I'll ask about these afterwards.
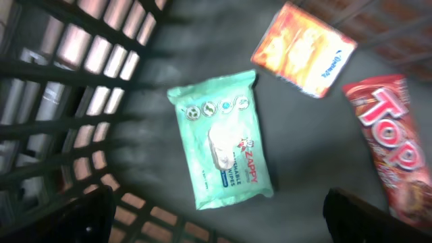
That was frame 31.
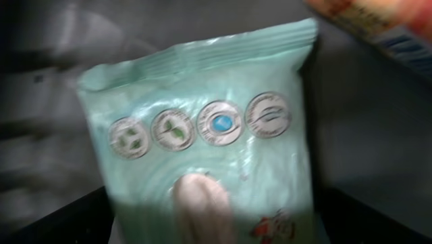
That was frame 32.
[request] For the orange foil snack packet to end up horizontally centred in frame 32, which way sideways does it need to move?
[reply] Left
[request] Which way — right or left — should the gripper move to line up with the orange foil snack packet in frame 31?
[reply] Right
